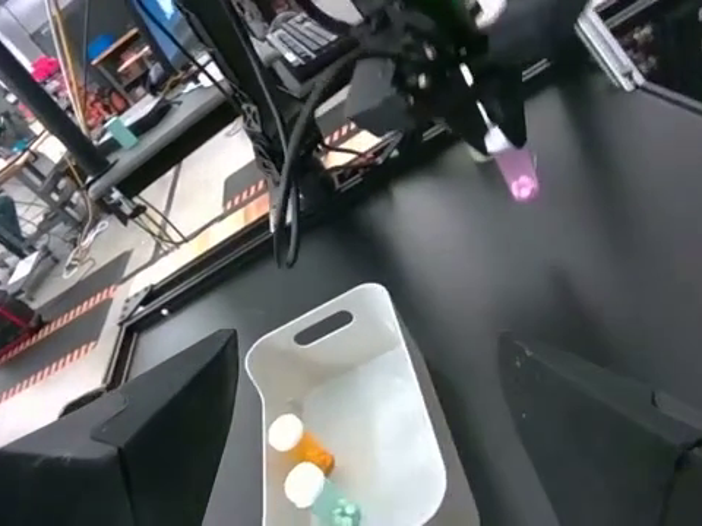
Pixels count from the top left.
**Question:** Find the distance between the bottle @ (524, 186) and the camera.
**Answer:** Its depth is about 39.2 cm.

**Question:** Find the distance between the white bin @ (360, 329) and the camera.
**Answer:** Its depth is about 41.4 cm.

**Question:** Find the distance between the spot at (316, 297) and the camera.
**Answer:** Its depth is about 54.8 cm.

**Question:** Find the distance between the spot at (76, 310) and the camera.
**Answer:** Its depth is about 306.4 cm.

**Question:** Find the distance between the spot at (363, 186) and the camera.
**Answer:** Its depth is about 65.8 cm.

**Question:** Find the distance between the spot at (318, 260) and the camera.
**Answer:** Its depth is about 59.5 cm.

